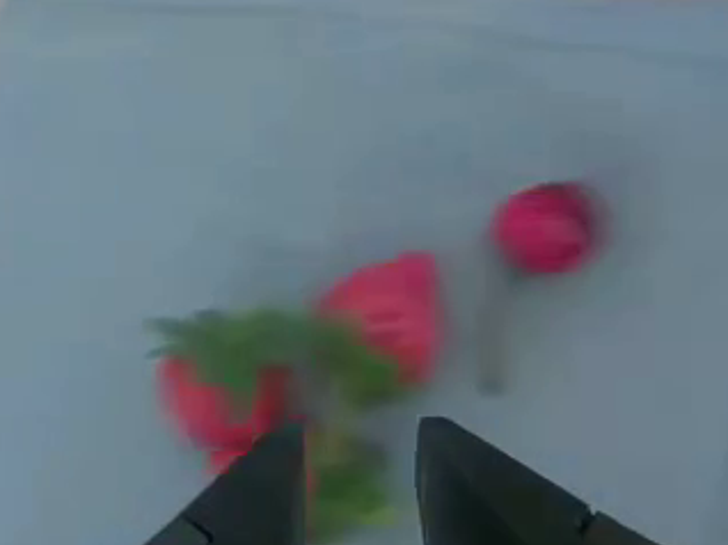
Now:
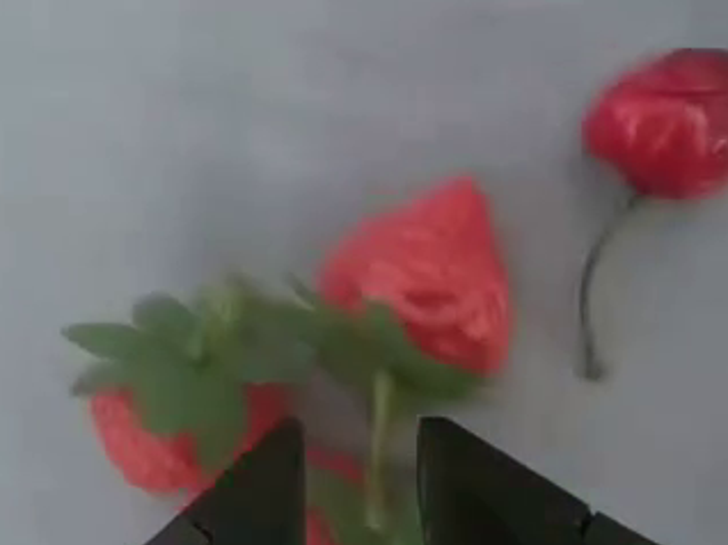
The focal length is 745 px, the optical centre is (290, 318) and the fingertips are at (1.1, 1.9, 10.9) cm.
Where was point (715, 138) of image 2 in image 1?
[566, 241]
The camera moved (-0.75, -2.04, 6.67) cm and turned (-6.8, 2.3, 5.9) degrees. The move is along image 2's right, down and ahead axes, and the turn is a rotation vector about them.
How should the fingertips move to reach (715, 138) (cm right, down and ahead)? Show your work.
In image 1: (566, 241)
Lens distortion: small
Corrected for the turn = (566, 241) rotated by (6.8, -2.3, -5.9) degrees = (524, 125)
Shift in x = 524 - 715 = -191 px
Pixels from centre = 524 - 290 = 234 px
Depth = (focal length × move right - pixels from centre × move ahead) / shift = (745 × (-0.75) - 234 × 6.67) / (-191) = (-558.75 - 1560.78) / (-191) = -2119.53 / (-191) = 11.1 cm
Right of the camera = (x - centre x) × depth / focal length = (715 - 290) × 11.1 / 745 = 6.3 cm
Down from the camera = (y - centre y) × depth / focal length = (138 - 318) × 11.1 / 745 = -2.7 cm
Offset = (right, down, depth) - fingertips = (6.3, -2.7, 11.1) - (1.1, 1.9, 10.9) = (5.2, -4.6, 0.2) cm
Between the fingers? no
